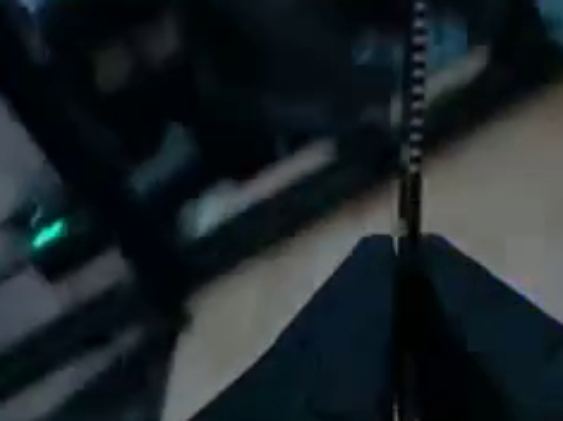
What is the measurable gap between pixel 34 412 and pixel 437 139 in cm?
40.7

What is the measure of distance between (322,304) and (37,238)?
1056 millimetres

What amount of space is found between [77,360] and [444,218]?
352 mm

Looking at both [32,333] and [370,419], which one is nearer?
[370,419]

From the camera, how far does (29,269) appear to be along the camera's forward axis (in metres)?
1.064

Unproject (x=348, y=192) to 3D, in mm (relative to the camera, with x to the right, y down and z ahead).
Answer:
(57, -16, 657)

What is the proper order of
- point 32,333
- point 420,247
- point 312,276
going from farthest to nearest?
point 32,333 > point 312,276 > point 420,247

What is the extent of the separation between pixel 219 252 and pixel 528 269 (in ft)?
1.050

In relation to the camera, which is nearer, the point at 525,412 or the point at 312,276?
the point at 525,412

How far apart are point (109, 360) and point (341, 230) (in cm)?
22.3

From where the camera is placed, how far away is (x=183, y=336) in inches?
24.72

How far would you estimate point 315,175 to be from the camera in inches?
27.01

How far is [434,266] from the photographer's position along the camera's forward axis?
92mm

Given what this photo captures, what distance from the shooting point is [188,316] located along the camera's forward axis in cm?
65.4

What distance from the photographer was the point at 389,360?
7.3cm

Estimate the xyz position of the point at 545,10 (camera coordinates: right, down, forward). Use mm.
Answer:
(227, -172, 645)

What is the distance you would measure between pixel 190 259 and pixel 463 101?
0.274 meters

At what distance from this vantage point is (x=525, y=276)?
434 millimetres

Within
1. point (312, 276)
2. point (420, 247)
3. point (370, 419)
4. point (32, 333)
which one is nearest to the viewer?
point (370, 419)

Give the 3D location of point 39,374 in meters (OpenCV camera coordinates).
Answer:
(-0.211, 0.142, 0.707)

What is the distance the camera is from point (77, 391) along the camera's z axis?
2.148ft

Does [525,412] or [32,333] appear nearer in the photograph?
[525,412]

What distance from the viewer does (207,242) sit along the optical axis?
27.98 inches
